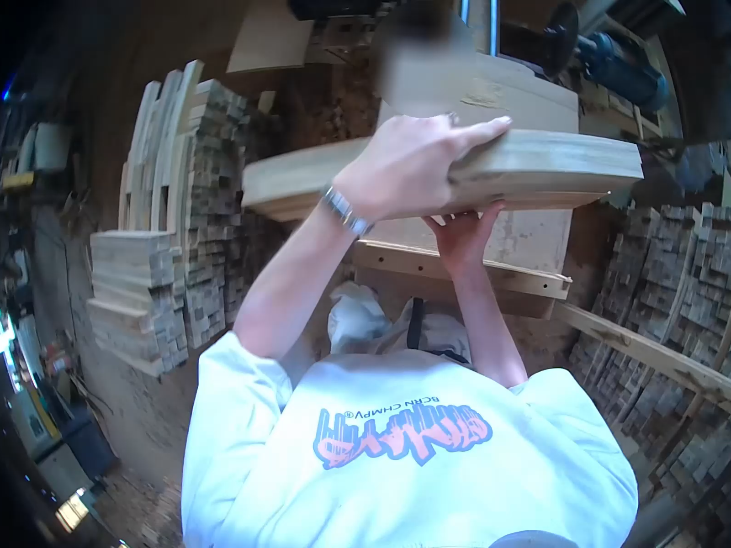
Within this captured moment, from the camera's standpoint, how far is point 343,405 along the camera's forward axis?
32.3 cm

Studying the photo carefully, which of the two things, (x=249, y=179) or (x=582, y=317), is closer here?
(x=249, y=179)

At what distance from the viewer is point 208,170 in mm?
811

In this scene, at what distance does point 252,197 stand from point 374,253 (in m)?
0.289

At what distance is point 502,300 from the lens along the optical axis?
53.0cm

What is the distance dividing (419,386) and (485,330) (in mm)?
131

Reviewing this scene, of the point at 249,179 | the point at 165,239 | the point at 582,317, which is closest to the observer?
the point at 249,179

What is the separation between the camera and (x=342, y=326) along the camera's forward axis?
74.5cm

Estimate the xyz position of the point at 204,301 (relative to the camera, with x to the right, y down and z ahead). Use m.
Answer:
(-0.597, 0.097, 0.912)

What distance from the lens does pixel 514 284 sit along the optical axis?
50.3 cm

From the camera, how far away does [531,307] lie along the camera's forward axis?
1.740ft

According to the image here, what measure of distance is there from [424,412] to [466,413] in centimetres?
4.8

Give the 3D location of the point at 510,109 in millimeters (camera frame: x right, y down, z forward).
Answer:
(294, -353, 459)

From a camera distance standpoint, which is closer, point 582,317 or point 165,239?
point 165,239

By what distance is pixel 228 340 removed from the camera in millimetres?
260

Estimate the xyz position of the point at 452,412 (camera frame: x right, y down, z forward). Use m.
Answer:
(0.094, 0.155, 0.275)

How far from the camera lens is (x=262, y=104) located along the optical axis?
1.135 metres

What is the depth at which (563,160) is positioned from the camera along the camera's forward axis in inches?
8.42

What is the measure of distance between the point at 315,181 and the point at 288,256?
83mm

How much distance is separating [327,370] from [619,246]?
1383mm

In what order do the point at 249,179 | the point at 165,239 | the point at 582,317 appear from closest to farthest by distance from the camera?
1. the point at 249,179
2. the point at 165,239
3. the point at 582,317

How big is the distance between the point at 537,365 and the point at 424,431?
4.620ft
